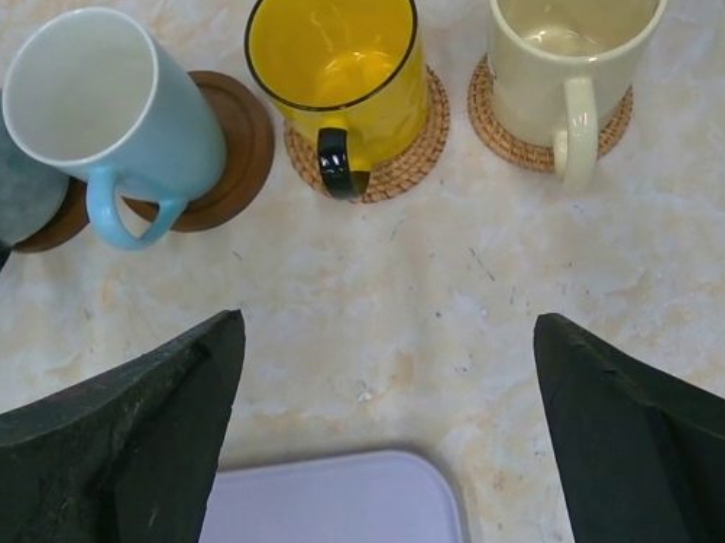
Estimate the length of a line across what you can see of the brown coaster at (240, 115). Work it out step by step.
Actual size ≈ 9.7 cm
Edges: (219, 224), (235, 80)
Apparent size = √((235 − 219)² + (224 − 80)²) = 145 px
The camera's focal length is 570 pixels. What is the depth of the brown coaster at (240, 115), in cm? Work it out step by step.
Depth = focal length × actual size / apparent size = 570 × 9.7 / 145 = 38.1 cm
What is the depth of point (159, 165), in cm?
29.3
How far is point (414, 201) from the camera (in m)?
0.349
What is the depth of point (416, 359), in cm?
32.7
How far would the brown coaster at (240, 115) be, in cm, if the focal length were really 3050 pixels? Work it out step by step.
Depth = focal length × actual size / apparent size = 3050 × 9.7 / 145 = 204.0 cm
